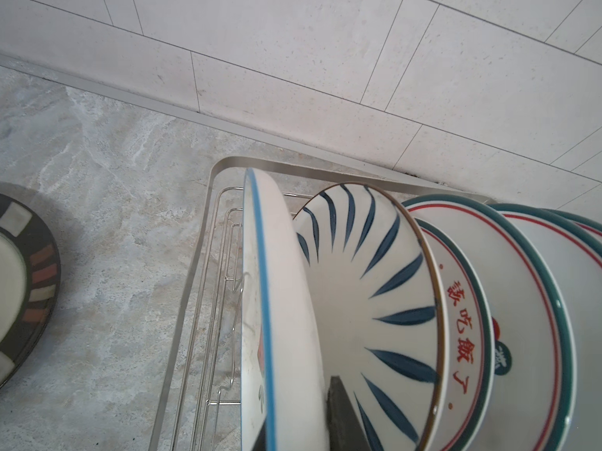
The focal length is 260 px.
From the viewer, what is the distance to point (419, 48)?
31.9 centimetres

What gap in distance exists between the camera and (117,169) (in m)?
0.342

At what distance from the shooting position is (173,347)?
25.7 cm

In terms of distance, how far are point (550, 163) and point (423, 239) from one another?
432mm

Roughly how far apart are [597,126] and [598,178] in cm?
11.1

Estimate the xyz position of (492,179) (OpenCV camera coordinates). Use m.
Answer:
(0.326, -0.072, 0.448)

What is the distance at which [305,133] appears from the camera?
43.8cm

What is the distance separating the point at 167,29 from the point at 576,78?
1.618 feet

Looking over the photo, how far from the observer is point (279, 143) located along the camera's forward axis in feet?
1.378

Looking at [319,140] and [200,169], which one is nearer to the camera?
[200,169]

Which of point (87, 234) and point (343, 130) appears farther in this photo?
point (343, 130)

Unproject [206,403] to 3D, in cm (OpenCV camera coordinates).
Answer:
(-9.1, 16.2, 24.5)

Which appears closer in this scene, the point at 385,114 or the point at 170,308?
the point at 170,308

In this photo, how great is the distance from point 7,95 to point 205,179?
0.906ft

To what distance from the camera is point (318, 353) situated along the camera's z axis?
6.1cm

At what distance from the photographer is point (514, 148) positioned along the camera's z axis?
0.397 metres

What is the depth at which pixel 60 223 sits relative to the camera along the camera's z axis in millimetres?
298

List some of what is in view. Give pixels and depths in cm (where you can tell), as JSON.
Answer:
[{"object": "green-and-red-rimmed plates", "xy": [530, 307], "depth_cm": 13.6}, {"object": "blue-striped plate", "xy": [369, 284]}]
